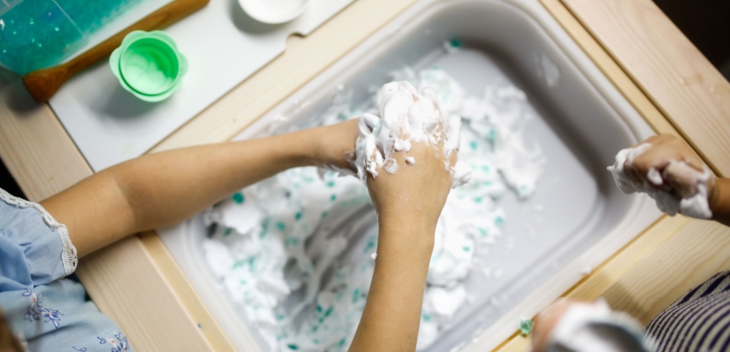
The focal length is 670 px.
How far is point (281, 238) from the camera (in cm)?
67.6
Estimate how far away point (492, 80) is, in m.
0.737
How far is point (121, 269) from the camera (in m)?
0.585
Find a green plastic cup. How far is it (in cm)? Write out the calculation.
Position in the image: (149, 65)
Edges: (119, 46), (179, 85)
Span in pixels = sqrt((179 - 119)**2 + (85 - 46)**2) = 72 px
Real span ~ 6.5 cm
Distance = focal length * real span / span in pixels = 670 * 6.5 / 72 = 60.5 cm
